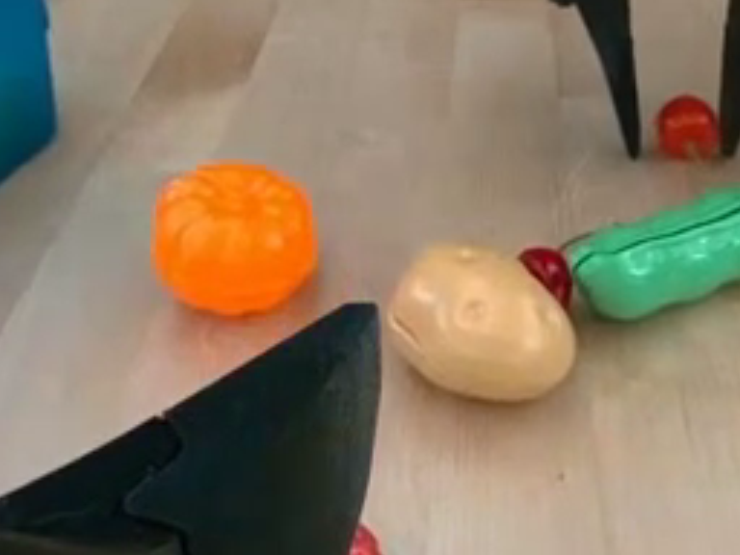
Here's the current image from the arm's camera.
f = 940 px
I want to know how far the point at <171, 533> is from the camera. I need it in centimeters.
Around 6.7 cm
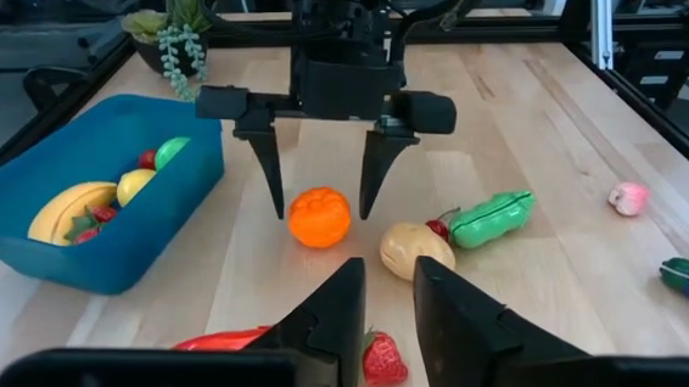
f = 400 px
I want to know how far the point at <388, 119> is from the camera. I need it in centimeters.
Around 29.6 cm
